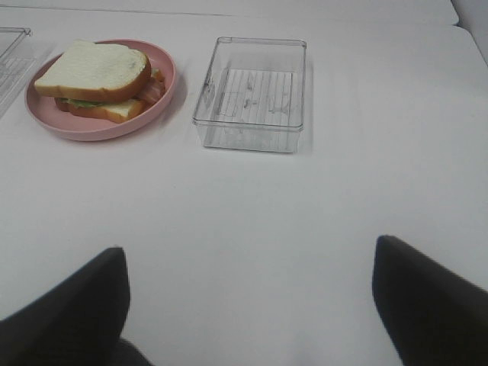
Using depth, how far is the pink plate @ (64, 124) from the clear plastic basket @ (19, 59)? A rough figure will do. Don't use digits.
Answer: Eight inches
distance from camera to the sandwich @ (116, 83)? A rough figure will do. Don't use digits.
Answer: Nineteen inches
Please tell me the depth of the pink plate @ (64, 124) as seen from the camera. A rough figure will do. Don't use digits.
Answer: Twenty inches
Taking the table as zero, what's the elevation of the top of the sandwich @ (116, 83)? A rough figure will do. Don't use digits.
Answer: Two inches
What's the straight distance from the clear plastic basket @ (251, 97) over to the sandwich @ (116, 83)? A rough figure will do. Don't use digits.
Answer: Seven inches
